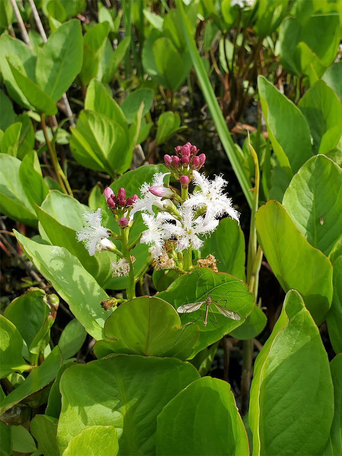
Hey, how wide's the insect wing at (189, 307) (centimeters)?
Answer:
0.4 cm.
Looking at the picture, what's the actual width of the white fringed flower at (190, 229) (centimeters)?
Answer:
2.5 cm.
Estimate the actual length of the insect wing at (189, 307). Use centimeters.
Answer:
1.4 cm.
